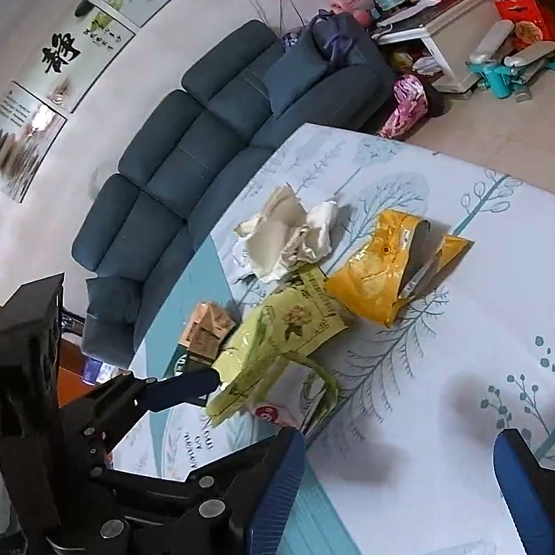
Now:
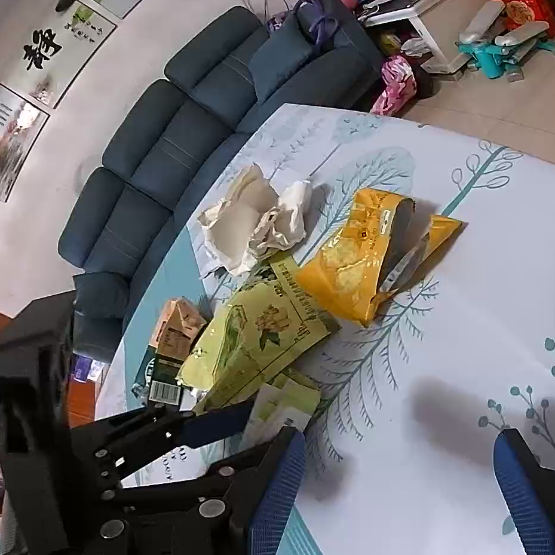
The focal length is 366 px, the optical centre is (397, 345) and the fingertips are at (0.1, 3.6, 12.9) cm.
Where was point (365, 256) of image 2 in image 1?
[387, 268]
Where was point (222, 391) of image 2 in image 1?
[247, 376]
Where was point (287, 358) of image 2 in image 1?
[308, 348]
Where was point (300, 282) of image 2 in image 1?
[326, 287]
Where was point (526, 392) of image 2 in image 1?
[519, 379]
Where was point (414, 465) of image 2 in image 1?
[426, 443]
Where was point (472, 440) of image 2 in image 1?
[475, 420]
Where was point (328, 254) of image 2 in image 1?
[355, 265]
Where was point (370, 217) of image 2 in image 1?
[392, 235]
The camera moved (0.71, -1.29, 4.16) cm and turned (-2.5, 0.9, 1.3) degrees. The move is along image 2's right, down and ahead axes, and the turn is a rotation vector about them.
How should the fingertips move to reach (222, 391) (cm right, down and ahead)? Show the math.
In image 1: (247, 376)
Lens distortion: too large to triangulate
Estimated depth ~ 24.5 cm
Right of the camera ~ -12.9 cm
Down from the camera ~ 3.4 cm
From the fingertips = (right, down, depth) - fingertips = (-12.9, 3.4, 24.5) - (0.1, 3.6, 12.9) = (-13.0, -0.2, 11.6) cm
Is that point where the fingertips would close? no
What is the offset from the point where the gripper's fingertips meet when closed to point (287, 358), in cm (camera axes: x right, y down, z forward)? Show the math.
In image 1: (308, 348)
Lens distortion: too large to triangulate
Estimated depth ~ 24.5 cm
Right of the camera ~ -7.7 cm
Down from the camera ~ 0.9 cm
From the fingertips = (right, down, depth) - fingertips = (-7.7, 0.9, 24.5) - (0.1, 3.6, 12.9) = (-7.8, -2.7, 11.6) cm
Is that point where the fingertips would close? no
